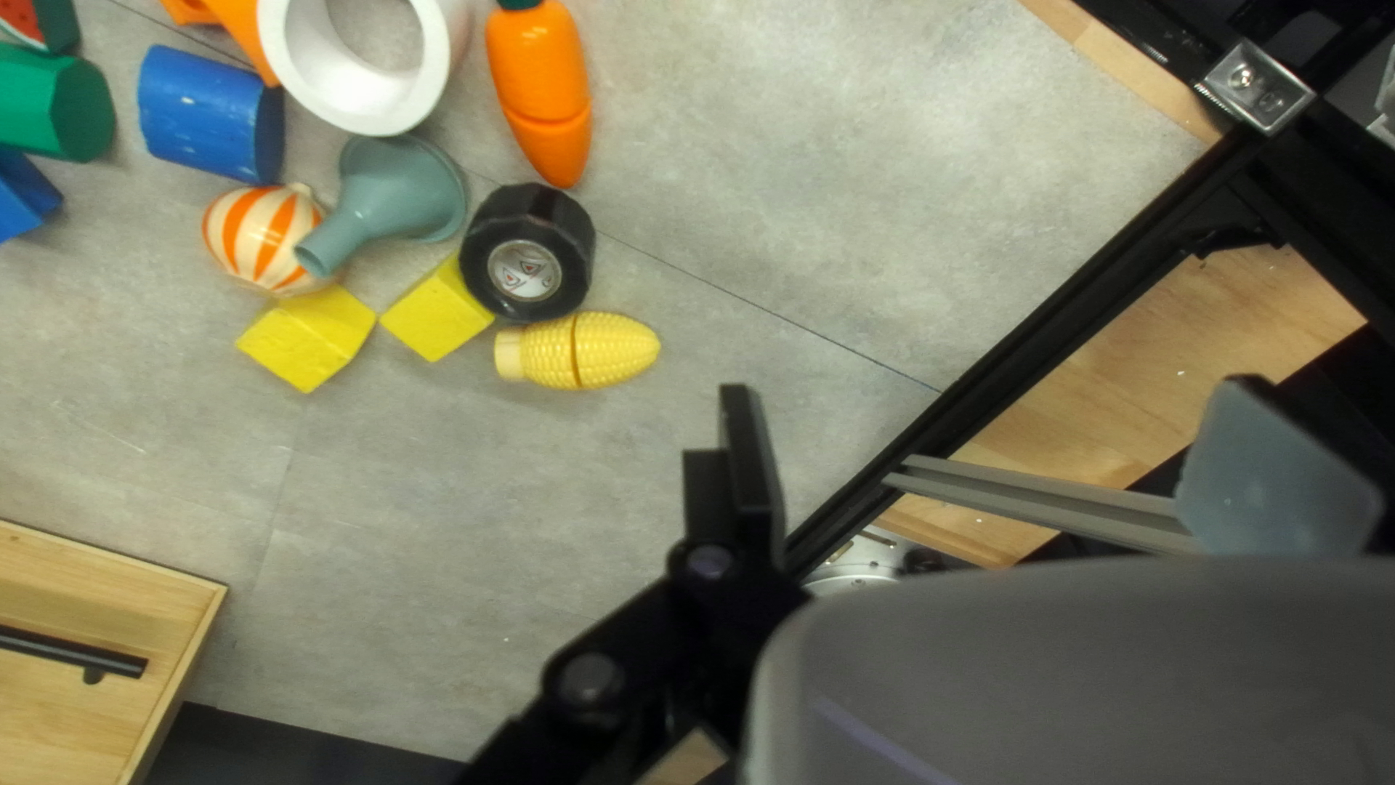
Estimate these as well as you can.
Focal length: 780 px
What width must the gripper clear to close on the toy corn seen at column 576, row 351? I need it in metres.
It measures about 0.036 metres.
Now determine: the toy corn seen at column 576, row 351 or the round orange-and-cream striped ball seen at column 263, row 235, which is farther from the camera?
The toy corn is farther.
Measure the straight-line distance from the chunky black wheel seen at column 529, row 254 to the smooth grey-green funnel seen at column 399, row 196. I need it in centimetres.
roughly 5.7 centimetres
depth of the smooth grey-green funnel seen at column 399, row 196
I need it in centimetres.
I'd say 32.1 centimetres.
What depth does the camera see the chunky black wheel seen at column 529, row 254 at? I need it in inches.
It's about 12.9 inches away.
